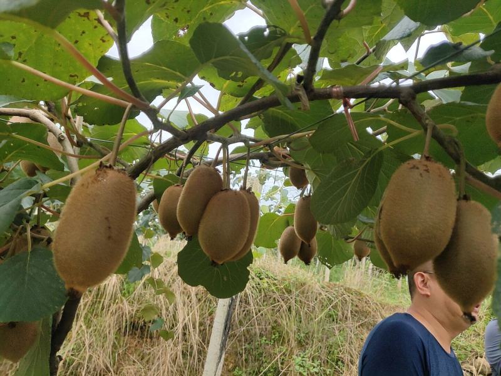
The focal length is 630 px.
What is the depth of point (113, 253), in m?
0.388
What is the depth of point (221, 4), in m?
0.503
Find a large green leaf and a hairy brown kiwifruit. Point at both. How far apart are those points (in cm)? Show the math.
Large green leaf: at (146, 77), depth ≈ 47.4 cm
Hairy brown kiwifruit: at (95, 227), depth ≈ 38.3 cm
Offset across the image ≈ 10.9 cm
Depth offset = 47.4 - 38.3 = 9.1 cm
Straight-line distance = √(offset across the image² + depth offset²) = √(10.9² + 9.1²) = 14.2 cm
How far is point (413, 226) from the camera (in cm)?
36.3
